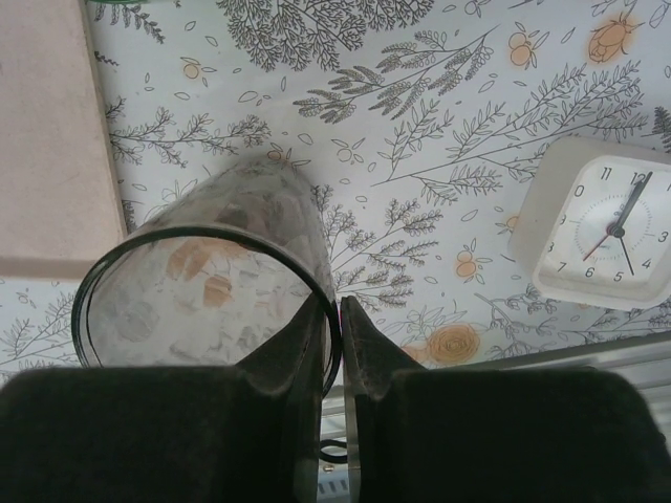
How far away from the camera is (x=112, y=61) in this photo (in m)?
0.216

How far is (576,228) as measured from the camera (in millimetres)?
232

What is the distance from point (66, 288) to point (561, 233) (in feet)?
1.054

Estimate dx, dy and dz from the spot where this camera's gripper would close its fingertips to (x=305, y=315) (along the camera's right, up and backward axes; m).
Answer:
(-0.007, 0.000, 0.031)

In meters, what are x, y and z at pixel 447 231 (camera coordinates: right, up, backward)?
(0.070, 0.012, -0.264)

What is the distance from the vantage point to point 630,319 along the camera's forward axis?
11.71 inches

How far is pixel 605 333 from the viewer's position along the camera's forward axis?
0.996 ft

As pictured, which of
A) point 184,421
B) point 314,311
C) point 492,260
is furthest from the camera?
point 492,260

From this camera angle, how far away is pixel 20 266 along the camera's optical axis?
0.890ft

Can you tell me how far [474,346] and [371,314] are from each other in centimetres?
21.8

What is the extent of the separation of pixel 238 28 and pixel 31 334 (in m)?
0.265

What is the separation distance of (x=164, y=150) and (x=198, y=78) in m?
0.047

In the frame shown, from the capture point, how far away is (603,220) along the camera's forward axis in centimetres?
22.8

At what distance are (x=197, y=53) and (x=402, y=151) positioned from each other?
4.83 inches

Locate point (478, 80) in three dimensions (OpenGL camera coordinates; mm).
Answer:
(76, 92, -222)

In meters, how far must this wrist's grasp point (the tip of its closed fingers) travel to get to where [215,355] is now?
0.054

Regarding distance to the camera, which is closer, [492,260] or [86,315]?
[86,315]

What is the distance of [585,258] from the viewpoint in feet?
0.788

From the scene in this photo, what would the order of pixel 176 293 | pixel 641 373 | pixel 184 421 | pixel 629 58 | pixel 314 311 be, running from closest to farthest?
pixel 184 421
pixel 314 311
pixel 176 293
pixel 629 58
pixel 641 373

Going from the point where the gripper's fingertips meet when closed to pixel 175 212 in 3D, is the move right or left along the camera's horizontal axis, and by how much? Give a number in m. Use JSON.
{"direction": "left", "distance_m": 0.053}

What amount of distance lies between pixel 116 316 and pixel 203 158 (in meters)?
0.124

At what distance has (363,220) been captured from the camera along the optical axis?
10.25 inches

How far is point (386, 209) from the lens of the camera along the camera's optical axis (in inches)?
10.10

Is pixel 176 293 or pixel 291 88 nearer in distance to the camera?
pixel 176 293

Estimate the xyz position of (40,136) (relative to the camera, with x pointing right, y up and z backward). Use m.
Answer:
(-0.169, 0.064, -0.232)

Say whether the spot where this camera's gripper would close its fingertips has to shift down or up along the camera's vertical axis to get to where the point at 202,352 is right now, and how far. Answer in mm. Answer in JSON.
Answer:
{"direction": "down", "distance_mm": 22}
